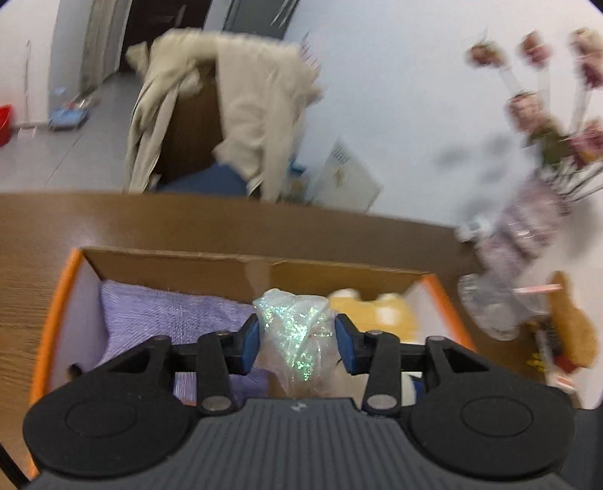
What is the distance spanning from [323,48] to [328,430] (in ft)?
6.24

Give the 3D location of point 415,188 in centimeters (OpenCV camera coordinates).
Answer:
(37.9, -19.0, 87.5)

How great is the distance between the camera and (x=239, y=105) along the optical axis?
72.9 centimetres

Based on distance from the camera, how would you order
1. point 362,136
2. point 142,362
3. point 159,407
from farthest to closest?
1. point 362,136
2. point 142,362
3. point 159,407

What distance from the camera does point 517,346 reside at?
36.9 centimetres

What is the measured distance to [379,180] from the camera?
1.04 meters

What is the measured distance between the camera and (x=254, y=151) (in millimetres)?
797

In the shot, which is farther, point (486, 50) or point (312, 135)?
point (312, 135)

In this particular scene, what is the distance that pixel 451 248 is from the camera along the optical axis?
1.715 feet

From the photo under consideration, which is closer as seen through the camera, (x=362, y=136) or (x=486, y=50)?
(x=486, y=50)

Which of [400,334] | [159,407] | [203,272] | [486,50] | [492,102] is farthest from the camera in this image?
[492,102]

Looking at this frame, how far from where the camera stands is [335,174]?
4.236 ft

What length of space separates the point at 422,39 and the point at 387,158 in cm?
51.4

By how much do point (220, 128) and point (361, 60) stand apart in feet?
2.74

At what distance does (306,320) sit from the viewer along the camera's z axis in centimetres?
14.4

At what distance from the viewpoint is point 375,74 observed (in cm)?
104.6

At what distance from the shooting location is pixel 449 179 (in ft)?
2.46

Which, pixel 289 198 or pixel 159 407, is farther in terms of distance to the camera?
pixel 289 198

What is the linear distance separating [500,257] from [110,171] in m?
1.96

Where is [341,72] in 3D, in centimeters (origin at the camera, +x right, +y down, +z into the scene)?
(21.0, -91.3, 129.1)

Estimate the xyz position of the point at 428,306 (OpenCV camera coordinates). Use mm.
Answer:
(134, 64, 273)

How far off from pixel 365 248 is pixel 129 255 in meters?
0.32

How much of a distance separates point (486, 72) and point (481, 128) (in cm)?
18.8
